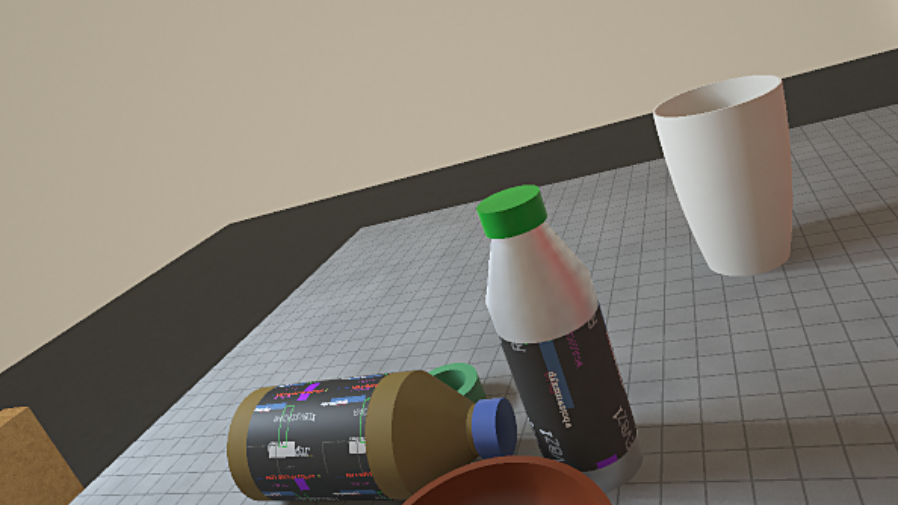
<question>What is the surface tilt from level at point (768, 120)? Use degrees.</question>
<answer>89°</answer>
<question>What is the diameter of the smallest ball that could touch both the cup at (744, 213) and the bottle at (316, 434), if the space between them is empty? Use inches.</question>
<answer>7.9 inches</answer>
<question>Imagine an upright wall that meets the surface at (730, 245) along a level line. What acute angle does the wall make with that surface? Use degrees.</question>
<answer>10°</answer>
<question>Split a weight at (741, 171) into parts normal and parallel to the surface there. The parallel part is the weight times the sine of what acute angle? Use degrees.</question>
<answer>86°</answer>
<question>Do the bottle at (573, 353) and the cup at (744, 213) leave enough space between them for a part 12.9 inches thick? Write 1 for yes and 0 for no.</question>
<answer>0</answer>
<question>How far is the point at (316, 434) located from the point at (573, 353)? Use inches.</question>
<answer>5.8 inches</answer>
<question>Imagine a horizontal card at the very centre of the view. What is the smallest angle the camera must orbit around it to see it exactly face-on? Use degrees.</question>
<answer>70°</answer>
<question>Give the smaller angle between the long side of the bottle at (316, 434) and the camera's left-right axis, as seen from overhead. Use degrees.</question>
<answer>19°</answer>
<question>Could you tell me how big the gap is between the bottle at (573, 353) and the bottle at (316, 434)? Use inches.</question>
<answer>0.4 inches</answer>
